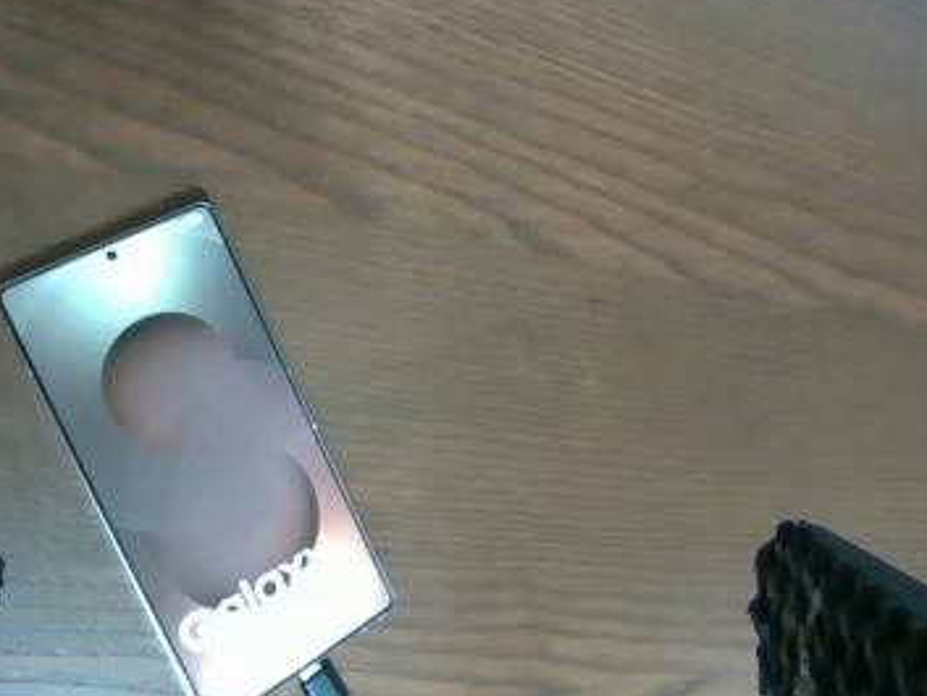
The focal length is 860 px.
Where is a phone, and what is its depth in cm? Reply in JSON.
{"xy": [221, 502], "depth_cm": 29.8}
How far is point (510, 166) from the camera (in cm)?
37.3
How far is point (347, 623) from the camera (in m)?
0.306
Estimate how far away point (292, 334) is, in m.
0.319
